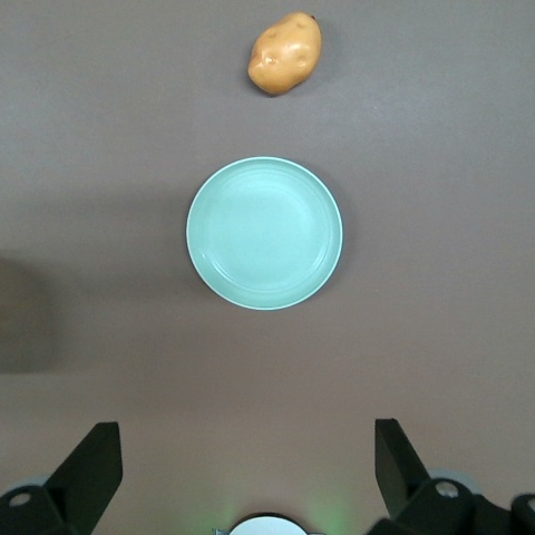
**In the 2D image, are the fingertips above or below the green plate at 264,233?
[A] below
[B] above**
A

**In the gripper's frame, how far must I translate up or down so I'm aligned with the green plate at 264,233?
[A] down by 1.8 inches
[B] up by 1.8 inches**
B

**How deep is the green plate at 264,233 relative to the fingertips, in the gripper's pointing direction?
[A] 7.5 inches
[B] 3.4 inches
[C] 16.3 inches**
C

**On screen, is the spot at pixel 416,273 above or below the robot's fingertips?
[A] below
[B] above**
B

